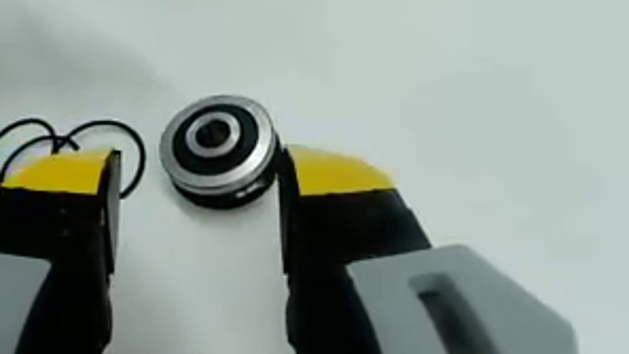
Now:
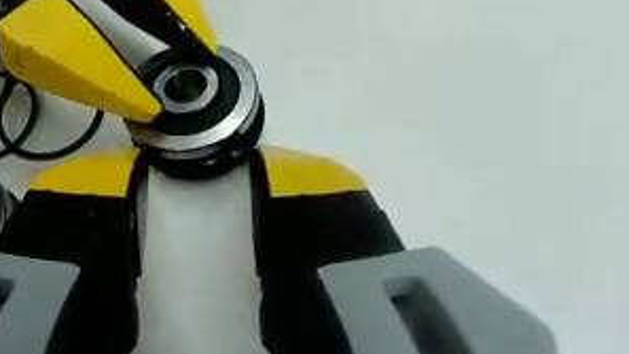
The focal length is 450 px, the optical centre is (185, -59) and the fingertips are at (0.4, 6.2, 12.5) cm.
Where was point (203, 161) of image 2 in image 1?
[231, 194]
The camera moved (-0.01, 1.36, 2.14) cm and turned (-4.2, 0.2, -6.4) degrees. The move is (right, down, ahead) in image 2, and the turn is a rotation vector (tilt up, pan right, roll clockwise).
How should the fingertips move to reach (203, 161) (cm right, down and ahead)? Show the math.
Match in image 1: (231, 194)
Lens distortion: too large to triangulate
Estimated depth ≈ 11.5 cm
Right of the camera ≈ 0.5 cm
Down from the camera ≈ 6.1 cm
From the fingertips = (right, down, depth) − fingertips = (0.5, 6.1, 11.5) − (0.4, 6.2, 12.5) = (0.1, -0.1, -1.0) cm
Between the fingers? yes
